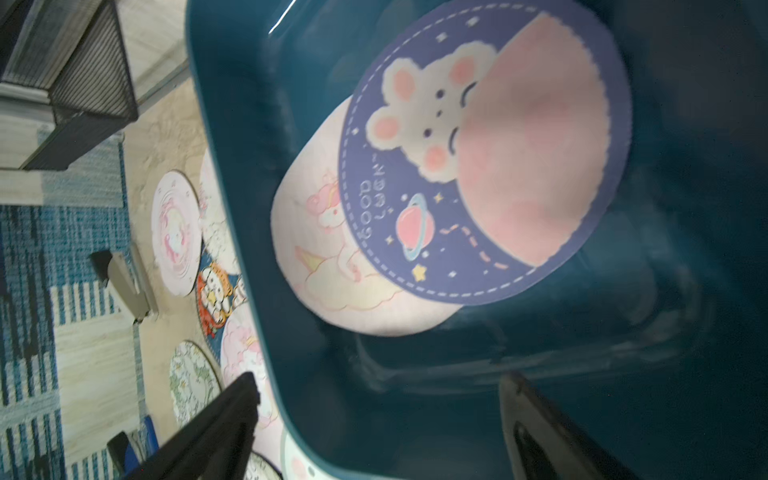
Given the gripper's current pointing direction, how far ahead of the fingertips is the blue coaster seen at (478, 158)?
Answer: 100 millimeters
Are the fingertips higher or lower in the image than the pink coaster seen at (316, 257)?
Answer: lower
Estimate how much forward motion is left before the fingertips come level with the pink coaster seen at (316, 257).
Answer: 131 millimeters
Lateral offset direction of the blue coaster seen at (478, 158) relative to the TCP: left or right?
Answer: right
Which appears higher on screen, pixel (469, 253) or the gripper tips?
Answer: pixel (469, 253)
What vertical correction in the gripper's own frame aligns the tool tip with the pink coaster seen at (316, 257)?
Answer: 26 millimeters down
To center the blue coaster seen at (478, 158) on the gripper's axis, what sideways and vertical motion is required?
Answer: 57 millimeters right, then 56 millimeters up
